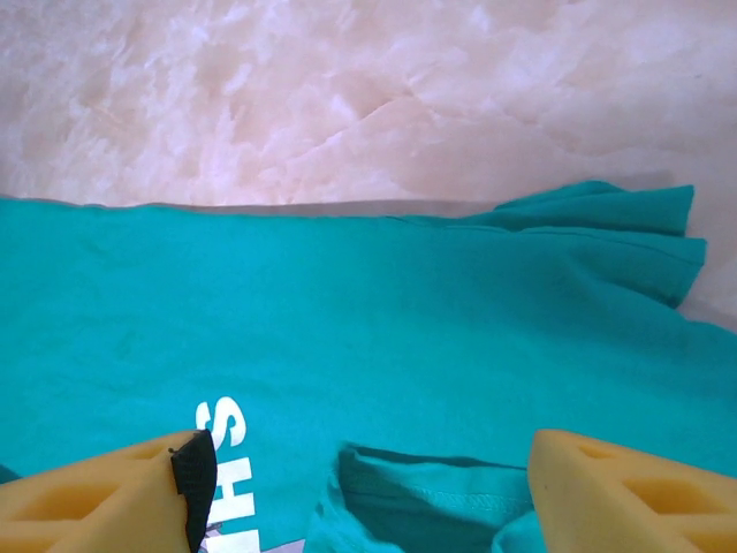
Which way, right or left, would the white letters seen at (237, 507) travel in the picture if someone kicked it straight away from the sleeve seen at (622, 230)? left
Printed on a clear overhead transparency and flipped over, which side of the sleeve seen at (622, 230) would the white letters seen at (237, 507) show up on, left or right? right
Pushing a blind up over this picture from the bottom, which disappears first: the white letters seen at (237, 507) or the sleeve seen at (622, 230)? the white letters
